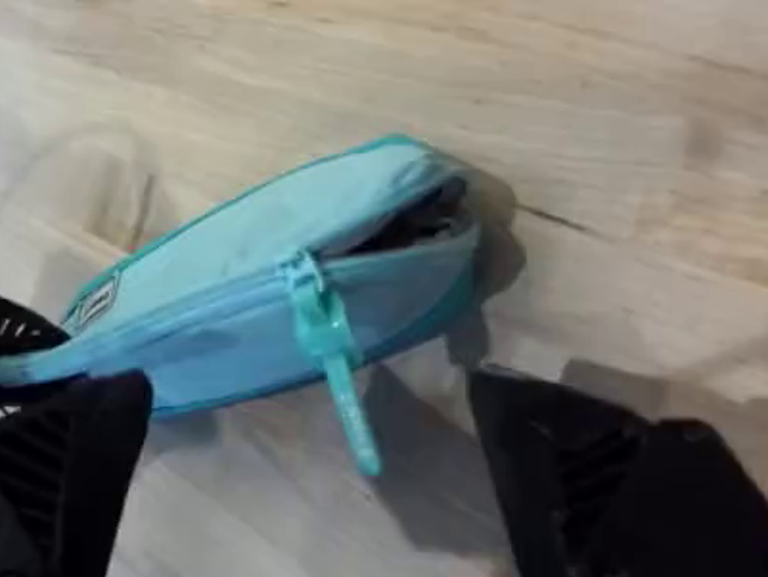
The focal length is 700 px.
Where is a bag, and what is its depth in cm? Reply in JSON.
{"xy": [311, 276], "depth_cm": 21.0}
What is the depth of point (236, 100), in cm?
35.4
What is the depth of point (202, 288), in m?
0.240
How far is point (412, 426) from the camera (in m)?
0.294
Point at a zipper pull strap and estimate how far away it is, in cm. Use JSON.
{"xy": [320, 315], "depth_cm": 21.0}
